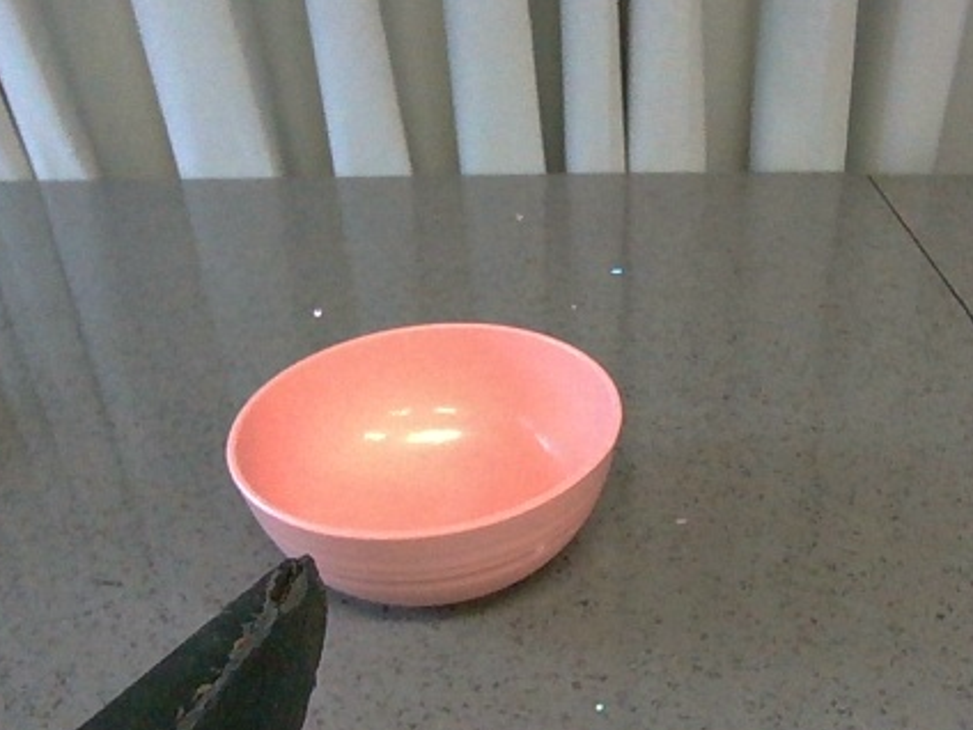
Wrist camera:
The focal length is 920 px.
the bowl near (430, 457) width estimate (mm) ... 120
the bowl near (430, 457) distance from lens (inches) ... 14.9
